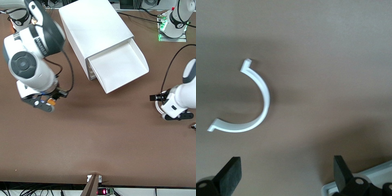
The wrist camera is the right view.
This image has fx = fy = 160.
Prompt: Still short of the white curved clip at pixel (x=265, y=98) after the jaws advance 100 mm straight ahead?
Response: yep

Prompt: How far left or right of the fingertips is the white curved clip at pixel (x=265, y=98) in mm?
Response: left 61

